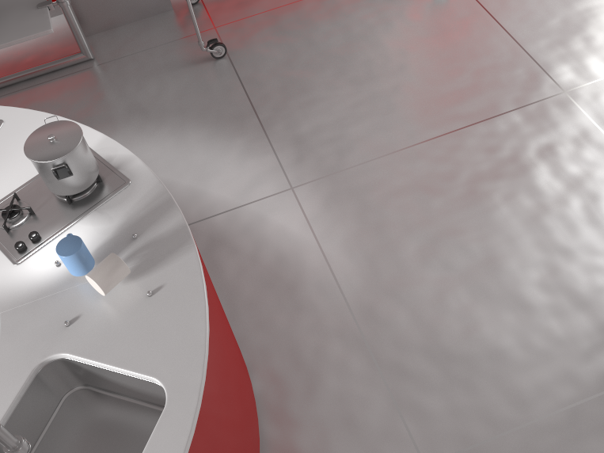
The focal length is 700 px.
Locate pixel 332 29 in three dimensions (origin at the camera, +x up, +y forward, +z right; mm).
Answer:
(1175, 4227, 180)

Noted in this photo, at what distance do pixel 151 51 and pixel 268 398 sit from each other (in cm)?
249

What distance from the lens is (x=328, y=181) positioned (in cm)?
344

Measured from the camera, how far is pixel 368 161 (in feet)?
11.5

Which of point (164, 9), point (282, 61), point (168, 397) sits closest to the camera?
point (168, 397)

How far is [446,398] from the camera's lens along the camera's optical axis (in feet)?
8.68

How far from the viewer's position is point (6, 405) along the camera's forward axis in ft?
6.16

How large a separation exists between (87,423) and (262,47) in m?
2.77

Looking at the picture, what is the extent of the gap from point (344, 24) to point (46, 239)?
2589 millimetres

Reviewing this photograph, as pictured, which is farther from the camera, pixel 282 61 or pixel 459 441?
pixel 282 61

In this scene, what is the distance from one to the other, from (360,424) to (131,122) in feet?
7.20

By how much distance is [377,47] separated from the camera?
4.06 m

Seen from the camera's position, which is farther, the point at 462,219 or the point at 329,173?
the point at 329,173

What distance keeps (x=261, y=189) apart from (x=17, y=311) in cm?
159

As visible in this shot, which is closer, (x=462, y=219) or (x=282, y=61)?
(x=462, y=219)

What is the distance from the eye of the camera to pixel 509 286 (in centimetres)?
292

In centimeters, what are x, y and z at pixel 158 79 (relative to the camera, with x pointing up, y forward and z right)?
(86, 415, -84)

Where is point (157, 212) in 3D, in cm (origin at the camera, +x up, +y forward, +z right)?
(4, 225, -46)

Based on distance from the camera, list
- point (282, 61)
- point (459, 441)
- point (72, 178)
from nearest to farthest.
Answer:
point (72, 178), point (459, 441), point (282, 61)

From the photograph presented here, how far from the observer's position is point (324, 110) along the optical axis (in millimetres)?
3777

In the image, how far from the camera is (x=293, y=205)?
3375 millimetres

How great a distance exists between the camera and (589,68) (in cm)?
370

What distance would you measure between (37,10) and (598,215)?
3.18 m
